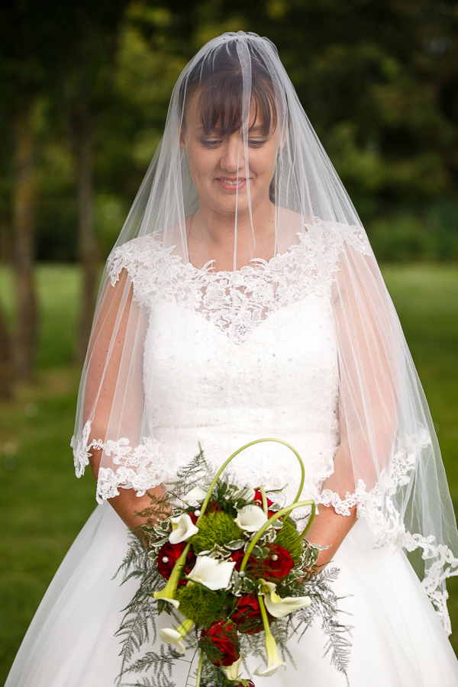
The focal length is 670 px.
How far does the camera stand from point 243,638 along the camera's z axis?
1.83 metres

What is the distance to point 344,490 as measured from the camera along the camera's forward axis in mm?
2320

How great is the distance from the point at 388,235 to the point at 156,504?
2108cm

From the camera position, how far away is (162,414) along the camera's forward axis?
2.46m

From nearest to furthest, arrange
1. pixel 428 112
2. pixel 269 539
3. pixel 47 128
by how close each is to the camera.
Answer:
pixel 269 539 → pixel 47 128 → pixel 428 112

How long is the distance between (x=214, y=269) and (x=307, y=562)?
113 centimetres

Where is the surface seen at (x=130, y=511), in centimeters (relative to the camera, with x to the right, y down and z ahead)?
(-34, 58, 234)

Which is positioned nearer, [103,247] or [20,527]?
[20,527]

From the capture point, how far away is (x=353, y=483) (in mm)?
2328

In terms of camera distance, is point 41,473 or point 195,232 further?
point 41,473

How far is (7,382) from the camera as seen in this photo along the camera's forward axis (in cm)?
833

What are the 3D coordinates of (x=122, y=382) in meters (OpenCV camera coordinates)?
(-0.39, 0.14, 2.48)

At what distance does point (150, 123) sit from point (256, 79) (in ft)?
39.3

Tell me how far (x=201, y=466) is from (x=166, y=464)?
28cm

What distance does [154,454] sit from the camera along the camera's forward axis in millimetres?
2391

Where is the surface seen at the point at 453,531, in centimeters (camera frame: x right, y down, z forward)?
(83, 70, 249)

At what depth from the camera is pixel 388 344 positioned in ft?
7.93

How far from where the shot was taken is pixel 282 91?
240cm

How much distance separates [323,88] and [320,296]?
10.1m

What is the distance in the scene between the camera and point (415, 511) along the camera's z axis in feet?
8.05

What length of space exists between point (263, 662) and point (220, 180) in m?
1.63

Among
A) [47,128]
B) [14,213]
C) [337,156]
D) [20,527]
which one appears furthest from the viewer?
[337,156]

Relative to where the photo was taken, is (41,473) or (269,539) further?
(41,473)
